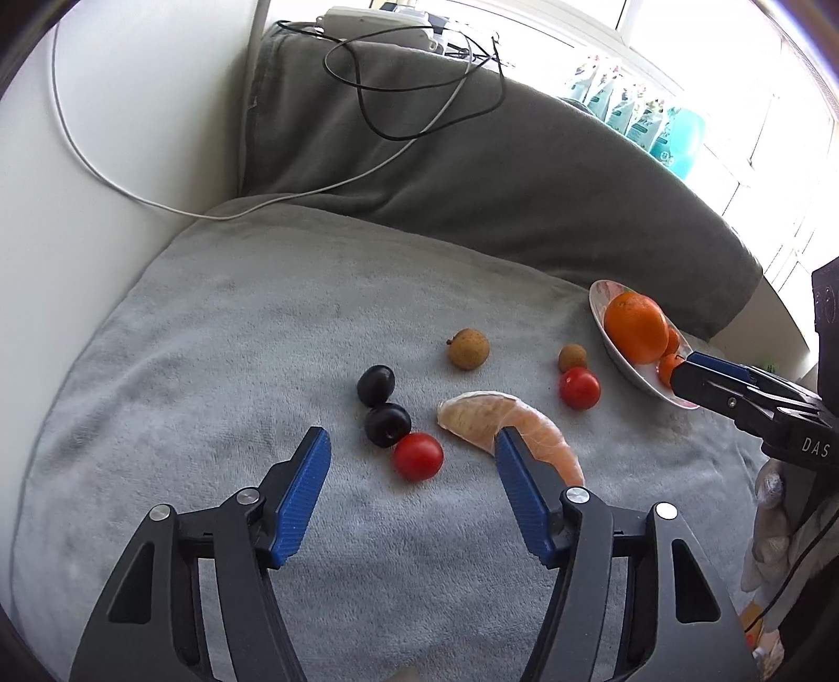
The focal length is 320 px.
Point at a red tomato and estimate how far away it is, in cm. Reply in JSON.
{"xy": [418, 455], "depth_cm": 15.1}
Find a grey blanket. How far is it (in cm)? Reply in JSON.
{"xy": [243, 339], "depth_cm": 18.3}
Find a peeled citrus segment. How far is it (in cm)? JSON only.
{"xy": [476, 415], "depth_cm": 17.9}
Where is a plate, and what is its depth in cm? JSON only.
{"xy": [604, 289], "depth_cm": 31.2}
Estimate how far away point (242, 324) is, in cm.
19.0
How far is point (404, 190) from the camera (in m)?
0.323
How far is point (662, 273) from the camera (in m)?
0.352
